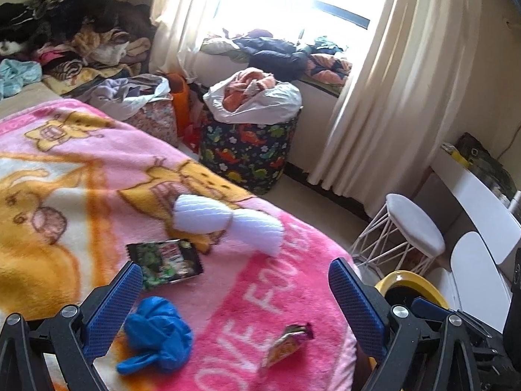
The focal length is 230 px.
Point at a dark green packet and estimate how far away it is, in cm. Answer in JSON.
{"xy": [165, 264], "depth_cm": 23.2}
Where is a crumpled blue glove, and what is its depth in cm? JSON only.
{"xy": [158, 334], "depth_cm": 16.4}
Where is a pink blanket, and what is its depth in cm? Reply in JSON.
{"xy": [46, 195], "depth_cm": 25.1}
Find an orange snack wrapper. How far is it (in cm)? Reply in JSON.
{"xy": [287, 343], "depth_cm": 19.2}
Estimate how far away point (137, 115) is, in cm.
111.5
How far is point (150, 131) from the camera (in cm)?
123.9
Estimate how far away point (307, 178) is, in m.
1.352
